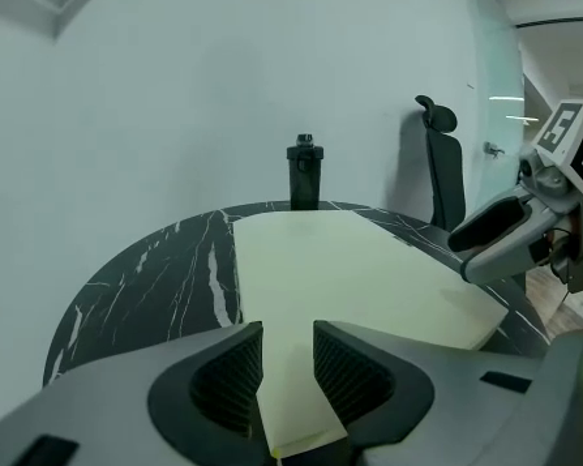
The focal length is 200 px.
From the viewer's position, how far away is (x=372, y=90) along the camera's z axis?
79.7 cm

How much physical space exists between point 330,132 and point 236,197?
51.3 centimetres

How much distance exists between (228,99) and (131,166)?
0.473 m

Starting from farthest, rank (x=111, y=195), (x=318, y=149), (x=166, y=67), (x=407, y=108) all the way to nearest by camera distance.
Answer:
(x=407, y=108)
(x=111, y=195)
(x=166, y=67)
(x=318, y=149)

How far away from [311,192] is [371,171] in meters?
0.655

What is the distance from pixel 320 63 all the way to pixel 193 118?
22.83 inches

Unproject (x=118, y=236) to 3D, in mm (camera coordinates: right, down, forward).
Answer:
(-777, 18, 702)

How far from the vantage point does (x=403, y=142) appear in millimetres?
934

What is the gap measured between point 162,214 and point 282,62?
31.89 inches

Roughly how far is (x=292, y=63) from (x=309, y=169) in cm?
60.7

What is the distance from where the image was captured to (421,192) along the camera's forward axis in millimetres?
1097

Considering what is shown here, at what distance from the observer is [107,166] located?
0.588 m

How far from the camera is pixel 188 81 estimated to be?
57.8 centimetres

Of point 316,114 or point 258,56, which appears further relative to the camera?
point 316,114

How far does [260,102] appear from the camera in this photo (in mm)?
696

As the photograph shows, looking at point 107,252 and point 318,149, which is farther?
point 107,252

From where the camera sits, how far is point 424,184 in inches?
42.43

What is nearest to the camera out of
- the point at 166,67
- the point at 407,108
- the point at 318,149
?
the point at 318,149

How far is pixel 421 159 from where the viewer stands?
39.58 inches

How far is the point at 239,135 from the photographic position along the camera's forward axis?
72.4cm

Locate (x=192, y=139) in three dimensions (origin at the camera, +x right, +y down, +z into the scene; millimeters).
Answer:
(-384, -369, 671)

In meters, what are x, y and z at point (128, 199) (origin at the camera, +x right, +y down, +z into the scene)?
(-0.680, -0.143, 0.667)
